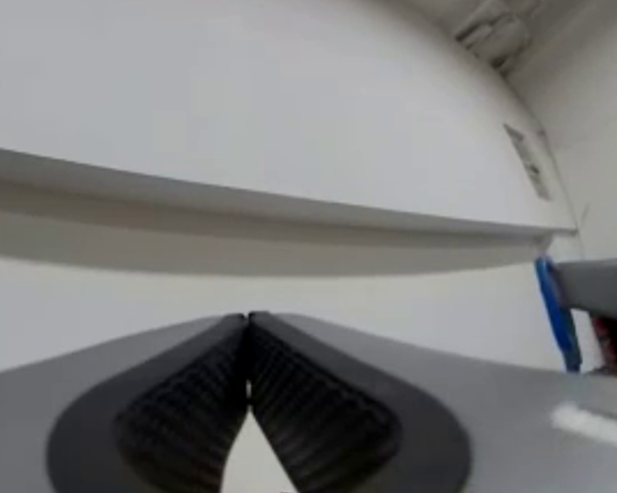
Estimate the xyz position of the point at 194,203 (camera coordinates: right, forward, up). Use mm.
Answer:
(-256, 756, 90)

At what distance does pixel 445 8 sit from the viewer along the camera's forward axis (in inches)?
82.05

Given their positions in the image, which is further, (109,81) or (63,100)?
(109,81)

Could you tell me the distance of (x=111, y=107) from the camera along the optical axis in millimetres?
572

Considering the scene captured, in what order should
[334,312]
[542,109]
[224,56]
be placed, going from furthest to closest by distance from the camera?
1. [542,109]
2. [334,312]
3. [224,56]

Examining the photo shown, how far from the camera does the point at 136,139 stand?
59.3cm

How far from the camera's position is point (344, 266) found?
108.1 cm

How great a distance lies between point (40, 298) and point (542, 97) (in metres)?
3.637

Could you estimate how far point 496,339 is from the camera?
153.0 centimetres

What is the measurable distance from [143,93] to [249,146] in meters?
0.271

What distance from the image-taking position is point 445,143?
1442mm

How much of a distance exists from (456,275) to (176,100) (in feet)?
4.199

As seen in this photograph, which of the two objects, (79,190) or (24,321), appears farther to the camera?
(79,190)

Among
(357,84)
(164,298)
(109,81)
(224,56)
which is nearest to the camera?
(109,81)

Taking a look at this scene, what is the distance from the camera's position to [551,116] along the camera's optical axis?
267.7cm

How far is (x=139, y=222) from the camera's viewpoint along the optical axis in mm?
721

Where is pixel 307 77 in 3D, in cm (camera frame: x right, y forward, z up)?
(1.1, 99.9, 52.1)

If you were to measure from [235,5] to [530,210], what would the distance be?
1.846 metres

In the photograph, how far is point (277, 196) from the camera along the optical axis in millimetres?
792

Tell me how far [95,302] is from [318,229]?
2.122 feet

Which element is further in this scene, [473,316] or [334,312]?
[473,316]

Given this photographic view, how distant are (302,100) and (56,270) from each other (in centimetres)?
77.6

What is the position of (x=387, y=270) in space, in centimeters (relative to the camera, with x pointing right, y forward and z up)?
(26.4, 120.3, -8.4)
